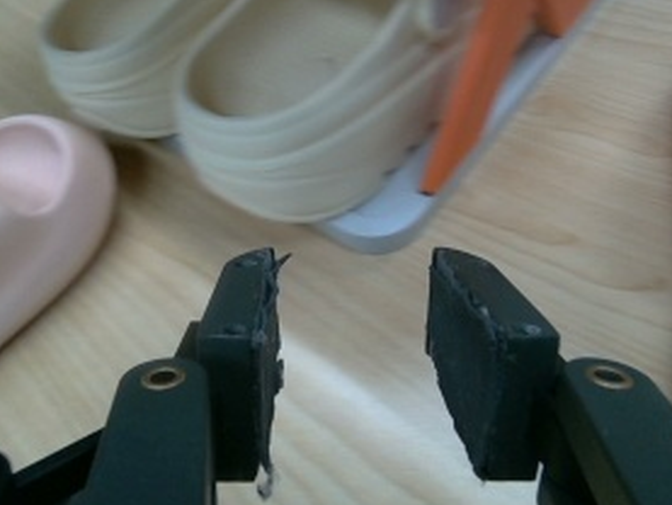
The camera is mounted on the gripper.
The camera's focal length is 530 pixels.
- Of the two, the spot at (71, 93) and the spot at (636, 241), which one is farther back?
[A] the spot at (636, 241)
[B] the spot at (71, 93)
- B
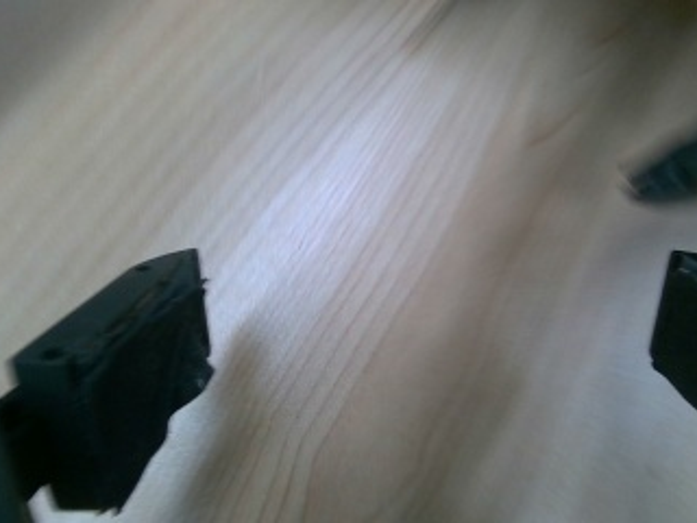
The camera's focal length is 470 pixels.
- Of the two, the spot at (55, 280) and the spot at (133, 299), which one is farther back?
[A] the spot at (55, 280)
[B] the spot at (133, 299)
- A
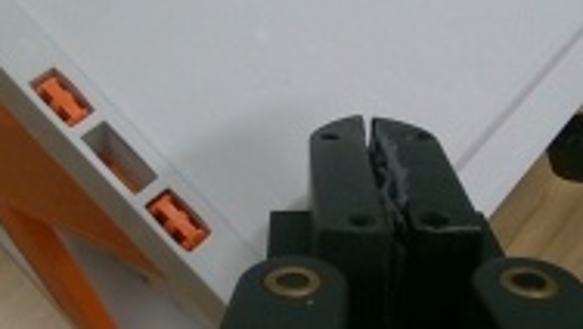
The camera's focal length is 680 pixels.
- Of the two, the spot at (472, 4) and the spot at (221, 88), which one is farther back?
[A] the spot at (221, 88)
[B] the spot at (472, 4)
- B
